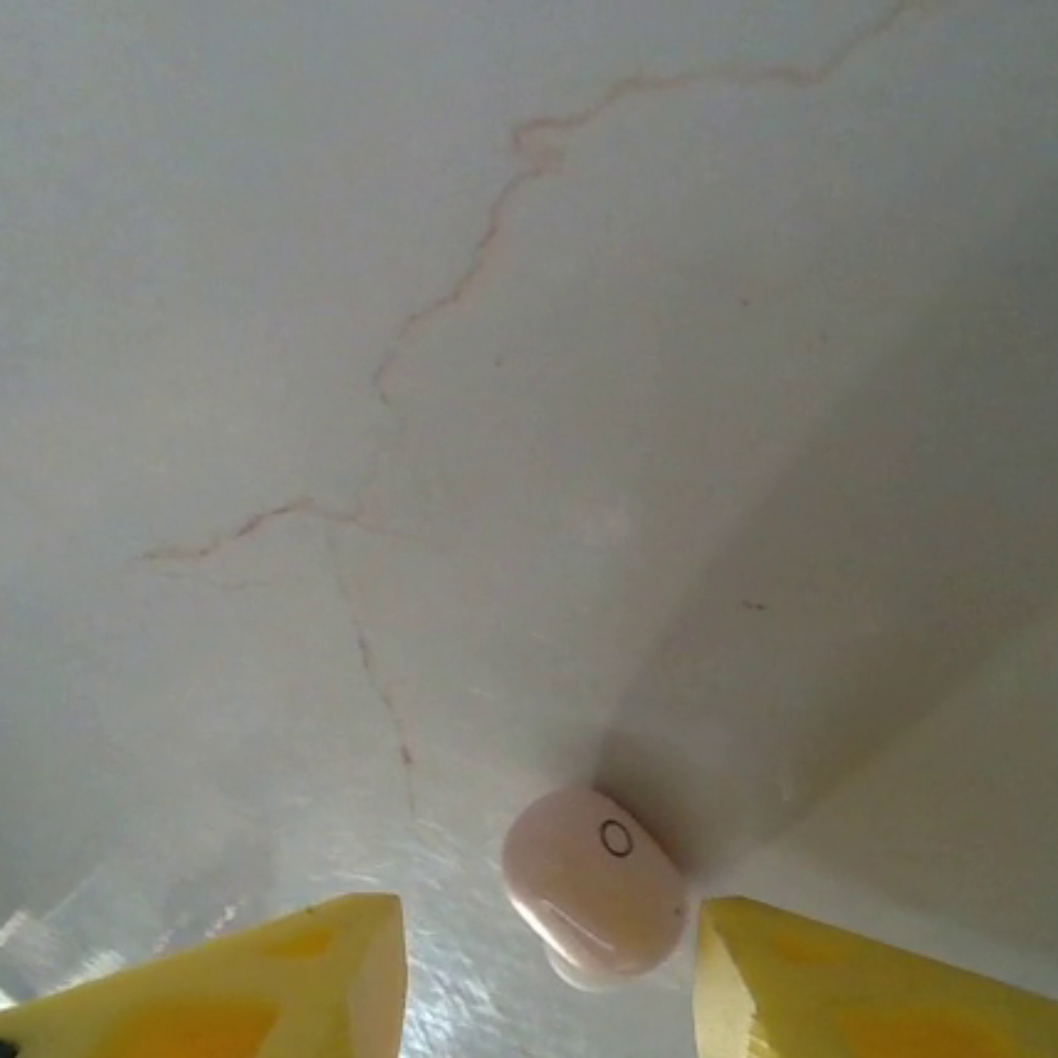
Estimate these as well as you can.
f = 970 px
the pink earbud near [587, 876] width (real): 0.016 meters
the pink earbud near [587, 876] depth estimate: 0.101 meters
